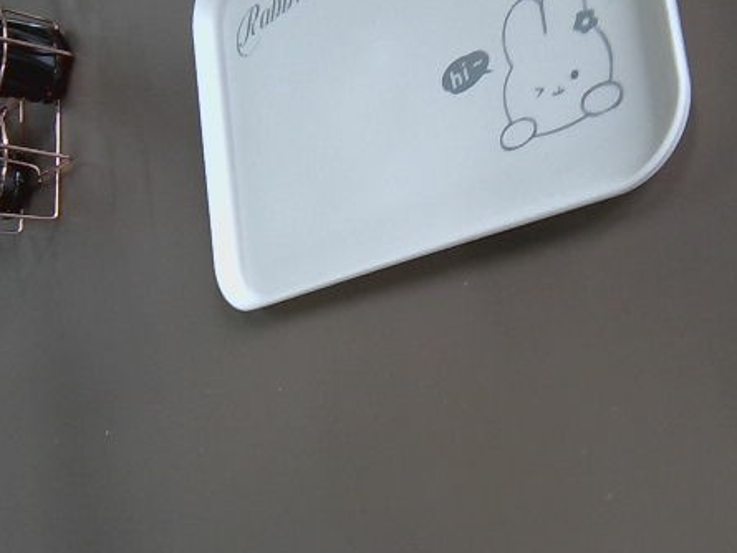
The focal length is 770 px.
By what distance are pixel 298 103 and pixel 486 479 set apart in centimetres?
23.7

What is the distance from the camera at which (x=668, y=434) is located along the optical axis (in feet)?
0.907

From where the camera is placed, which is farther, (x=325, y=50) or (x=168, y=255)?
(x=168, y=255)

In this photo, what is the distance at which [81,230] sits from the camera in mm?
658

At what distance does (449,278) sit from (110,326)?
0.356 meters

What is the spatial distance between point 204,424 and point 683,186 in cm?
35.1

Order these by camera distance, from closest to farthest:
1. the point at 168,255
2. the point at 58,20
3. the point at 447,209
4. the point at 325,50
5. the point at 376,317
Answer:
the point at 447,209 < the point at 376,317 < the point at 325,50 < the point at 168,255 < the point at 58,20

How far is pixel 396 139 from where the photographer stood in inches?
15.22

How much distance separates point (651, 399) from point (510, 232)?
95 mm

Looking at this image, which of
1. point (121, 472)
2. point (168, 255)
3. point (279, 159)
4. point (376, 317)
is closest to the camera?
point (376, 317)

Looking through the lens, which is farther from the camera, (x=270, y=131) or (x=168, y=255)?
(x=168, y=255)

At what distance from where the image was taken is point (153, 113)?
575mm

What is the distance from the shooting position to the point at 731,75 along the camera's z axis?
0.265m

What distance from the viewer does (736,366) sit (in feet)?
0.852

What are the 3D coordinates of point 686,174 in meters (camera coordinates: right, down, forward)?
(0.117, -0.038, 0.276)

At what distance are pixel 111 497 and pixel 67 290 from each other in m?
0.184

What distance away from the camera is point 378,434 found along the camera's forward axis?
391mm

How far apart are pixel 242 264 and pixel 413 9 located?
18.8 cm

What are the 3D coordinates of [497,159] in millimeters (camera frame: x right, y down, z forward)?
(57, -52, 339)

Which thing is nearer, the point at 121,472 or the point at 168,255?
the point at 168,255

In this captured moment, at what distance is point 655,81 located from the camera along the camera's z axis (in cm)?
28.4

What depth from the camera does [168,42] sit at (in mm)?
561

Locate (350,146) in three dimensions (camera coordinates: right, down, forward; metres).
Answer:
(-0.009, -0.069, 0.412)
